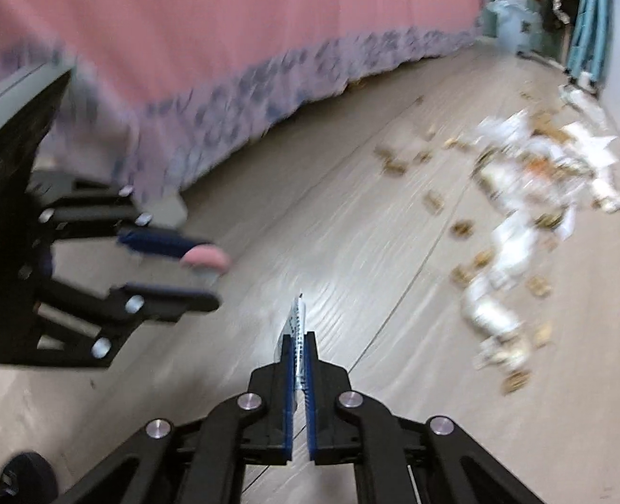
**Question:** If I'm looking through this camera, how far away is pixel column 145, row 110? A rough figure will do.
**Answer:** 0.22m

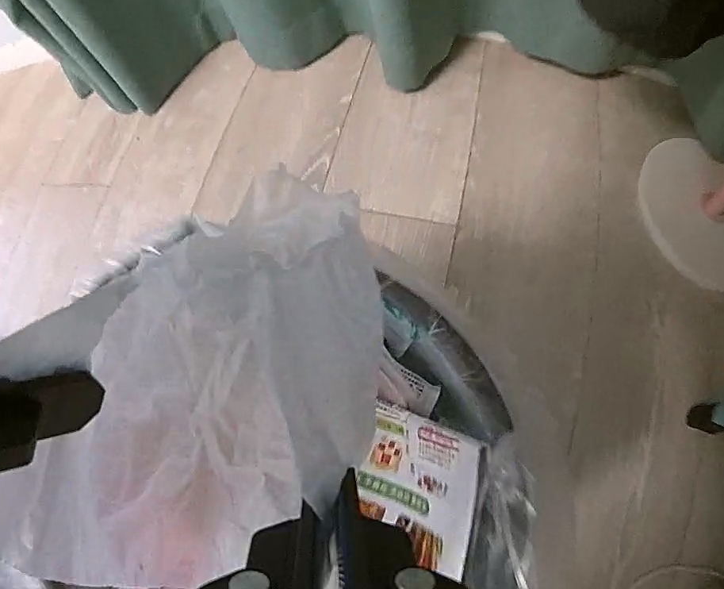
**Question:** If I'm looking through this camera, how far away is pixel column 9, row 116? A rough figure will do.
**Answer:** 0.73m

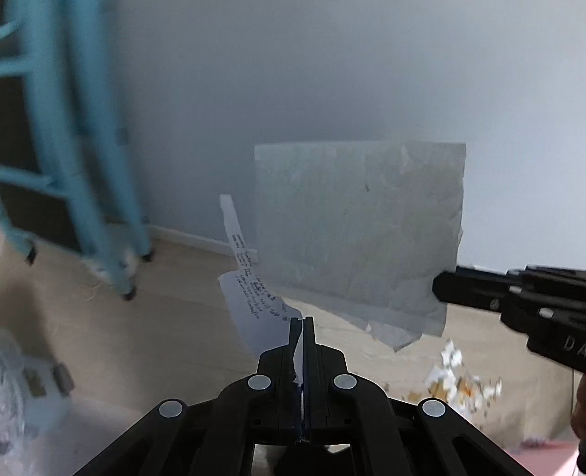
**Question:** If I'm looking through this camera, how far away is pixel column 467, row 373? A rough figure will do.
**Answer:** 0.96m

